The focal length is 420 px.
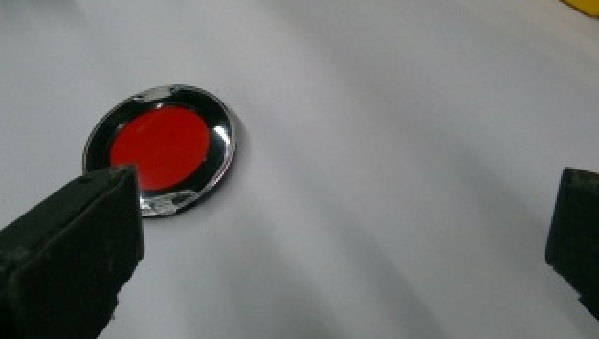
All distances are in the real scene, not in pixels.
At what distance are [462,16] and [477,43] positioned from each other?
2.0cm

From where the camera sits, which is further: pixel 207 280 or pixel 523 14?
pixel 523 14

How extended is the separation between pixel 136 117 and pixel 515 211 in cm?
15.4

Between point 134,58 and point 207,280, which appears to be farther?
point 134,58

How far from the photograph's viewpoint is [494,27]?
198 mm

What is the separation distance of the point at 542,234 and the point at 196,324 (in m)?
0.122

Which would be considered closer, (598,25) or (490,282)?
(490,282)

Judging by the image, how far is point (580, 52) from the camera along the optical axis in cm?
18.6

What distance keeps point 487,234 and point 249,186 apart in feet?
0.289

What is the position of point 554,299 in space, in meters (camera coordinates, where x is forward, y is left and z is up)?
(0.134, -0.081, -0.042)

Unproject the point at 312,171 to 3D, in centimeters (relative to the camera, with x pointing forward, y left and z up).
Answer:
(16.4, -0.5, -0.1)

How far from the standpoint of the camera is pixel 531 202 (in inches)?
5.96

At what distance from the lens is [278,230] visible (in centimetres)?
15.2

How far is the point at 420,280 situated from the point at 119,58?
0.568 feet

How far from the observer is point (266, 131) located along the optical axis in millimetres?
176

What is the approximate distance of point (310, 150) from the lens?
0.169 m

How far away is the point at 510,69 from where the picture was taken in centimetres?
18.4

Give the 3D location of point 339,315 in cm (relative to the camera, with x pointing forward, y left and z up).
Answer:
(13.6, -1.3, -4.7)

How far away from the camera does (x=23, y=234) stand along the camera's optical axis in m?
0.062

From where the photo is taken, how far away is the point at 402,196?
0.513 feet

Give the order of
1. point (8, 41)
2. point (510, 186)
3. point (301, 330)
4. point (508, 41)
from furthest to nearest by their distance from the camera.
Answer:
point (8, 41) → point (508, 41) → point (510, 186) → point (301, 330)

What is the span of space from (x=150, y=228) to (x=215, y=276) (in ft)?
0.107

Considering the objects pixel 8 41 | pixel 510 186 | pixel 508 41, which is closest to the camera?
pixel 510 186
